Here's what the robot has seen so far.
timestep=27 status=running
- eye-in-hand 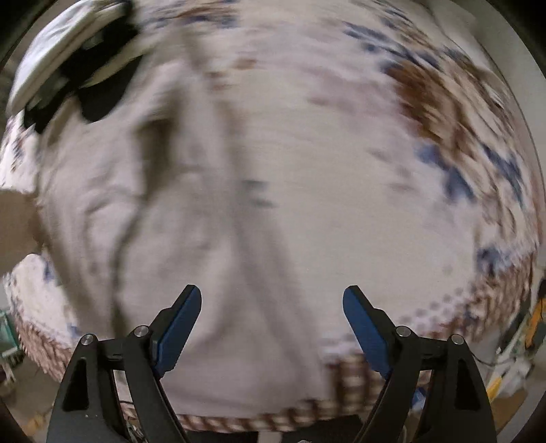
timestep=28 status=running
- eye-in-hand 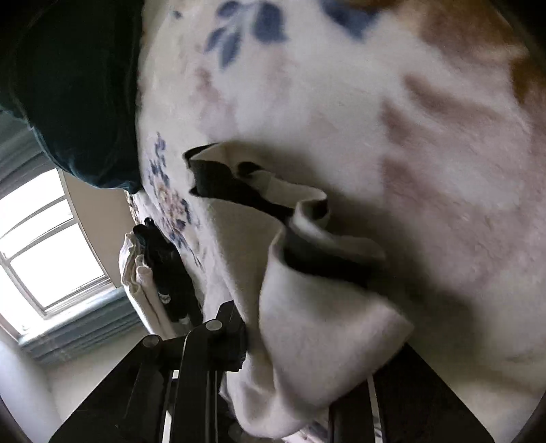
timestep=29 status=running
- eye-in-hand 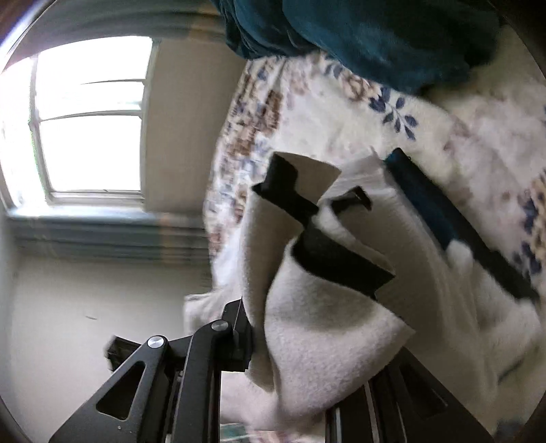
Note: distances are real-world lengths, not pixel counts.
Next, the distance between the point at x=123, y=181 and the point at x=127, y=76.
approx. 99.2 centimeters
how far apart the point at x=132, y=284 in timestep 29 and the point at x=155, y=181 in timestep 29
approx. 110.8 centimeters
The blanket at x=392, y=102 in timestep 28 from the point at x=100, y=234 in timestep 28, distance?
approx. 205.3 centimeters
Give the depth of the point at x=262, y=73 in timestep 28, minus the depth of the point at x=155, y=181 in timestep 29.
-134.5 centimeters
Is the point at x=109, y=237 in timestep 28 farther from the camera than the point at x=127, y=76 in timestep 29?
yes
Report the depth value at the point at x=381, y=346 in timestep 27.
approx. 6.9 centimeters
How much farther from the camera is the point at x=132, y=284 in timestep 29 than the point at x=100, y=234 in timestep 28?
35.5 centimeters
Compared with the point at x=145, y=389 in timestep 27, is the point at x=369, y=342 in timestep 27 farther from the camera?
yes
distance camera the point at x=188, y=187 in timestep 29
approx. 156.0 centimeters
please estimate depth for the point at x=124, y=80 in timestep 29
approx. 89.4 centimeters
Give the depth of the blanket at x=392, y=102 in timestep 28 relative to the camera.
approx. 5.0 centimeters
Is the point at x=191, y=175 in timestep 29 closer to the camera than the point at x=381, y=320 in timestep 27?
no
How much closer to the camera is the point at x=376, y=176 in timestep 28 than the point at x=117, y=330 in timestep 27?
7.1 centimeters
